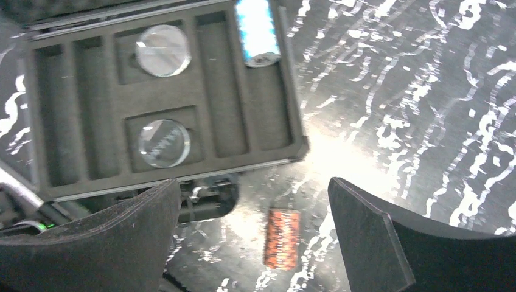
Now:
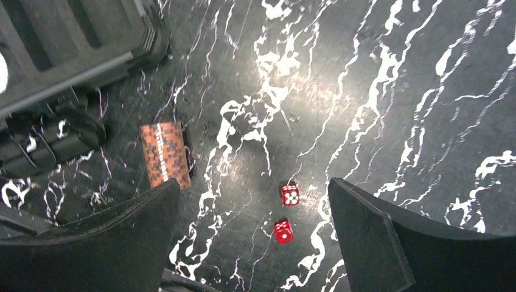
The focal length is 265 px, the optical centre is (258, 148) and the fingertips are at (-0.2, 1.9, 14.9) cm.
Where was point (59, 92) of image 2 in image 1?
[225, 175]
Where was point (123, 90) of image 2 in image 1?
[254, 175]
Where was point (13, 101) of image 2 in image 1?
[191, 174]
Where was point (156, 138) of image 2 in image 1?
[284, 223]
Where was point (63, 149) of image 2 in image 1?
[200, 212]
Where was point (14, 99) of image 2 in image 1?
[191, 173]
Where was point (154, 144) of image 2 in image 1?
[281, 228]
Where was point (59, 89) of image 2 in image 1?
[226, 172]
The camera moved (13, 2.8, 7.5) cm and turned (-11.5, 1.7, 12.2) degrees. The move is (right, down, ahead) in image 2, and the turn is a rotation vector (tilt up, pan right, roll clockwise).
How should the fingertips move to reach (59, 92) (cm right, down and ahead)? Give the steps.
Same point in image 1: (225, 175)
Lens distortion: small
Without the rotation = (225, 175) rotated by (11.5, -1.7, -12.2) degrees = (218, 129)
Disparity in x = 218 - 59 = 159 px
Pixels from centre = 218 - 258 = -40 px
Depth = (focal length × move right - pixels from centre × move ahead) / disparity = (265 × 13 - (-40) × 7.5) / 159 = (3445 - (-300)) / 159 = 3745 / 159 = 23.6 cm
Right of the camera ≈ -18.0 cm
Down from the camera ≈ -5.0 cm
From the fingertips = (right, down, depth) - fingertips = (-18.0, -5.0, 23.6) - (-0.2, 1.9, 14.9) = (-17.8, -6.9, 8.7) cm
If I closed now, would that point be between the fingertips? no
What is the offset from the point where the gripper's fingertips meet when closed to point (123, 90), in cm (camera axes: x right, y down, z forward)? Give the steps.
Same point in image 1: (254, 175)
Lens distortion: small
Without the rotation = (254, 175) rotated by (11.5, -1.7, -12.2) degrees = (246, 123)
Disparity in x = 246 - 123 = 123 px
Pixels from centre = 246 - 258 = -12 px
Depth = (focal length × move right - pixels from centre × move ahead) / disparity = (265 × 13 - (-12) × 7.5) / 123 = (3445 - (-90)) / 123 = 3535 / 123 = 28.7 cm
Right of the camera ≈ -14.8 cm
Down from the camera ≈ -6.3 cm
From the fingertips = (right, down, depth) - fingertips = (-14.8, -6.3, 28.7) - (-0.2, 1.9, 14.9) = (-14.6, -8.2, 13.8) cm
If I closed now, would that point be between the fingertips? no
